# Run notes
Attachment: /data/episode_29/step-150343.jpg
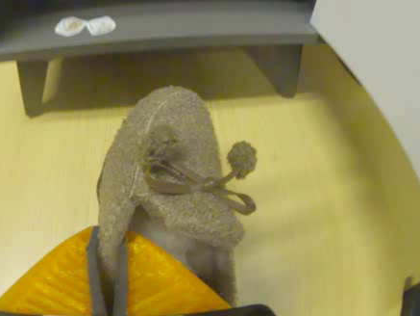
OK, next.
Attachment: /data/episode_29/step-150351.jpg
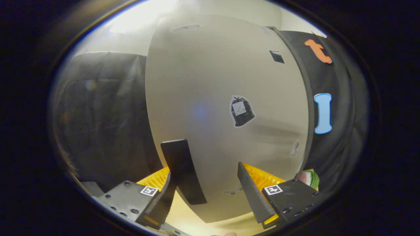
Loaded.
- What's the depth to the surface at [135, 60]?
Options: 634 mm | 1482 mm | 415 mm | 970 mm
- 634 mm
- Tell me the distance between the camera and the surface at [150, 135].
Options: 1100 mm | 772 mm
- 772 mm
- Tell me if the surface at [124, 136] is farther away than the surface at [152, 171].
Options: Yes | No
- No
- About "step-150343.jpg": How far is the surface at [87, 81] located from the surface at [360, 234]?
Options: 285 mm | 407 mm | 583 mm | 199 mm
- 407 mm
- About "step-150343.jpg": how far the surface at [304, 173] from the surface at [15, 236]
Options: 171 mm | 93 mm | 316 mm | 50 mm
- 316 mm
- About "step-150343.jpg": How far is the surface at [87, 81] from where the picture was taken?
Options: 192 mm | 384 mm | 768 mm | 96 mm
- 384 mm
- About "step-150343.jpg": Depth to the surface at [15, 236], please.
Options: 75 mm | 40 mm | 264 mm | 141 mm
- 264 mm
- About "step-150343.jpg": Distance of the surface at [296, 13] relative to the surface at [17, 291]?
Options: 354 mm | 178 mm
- 354 mm
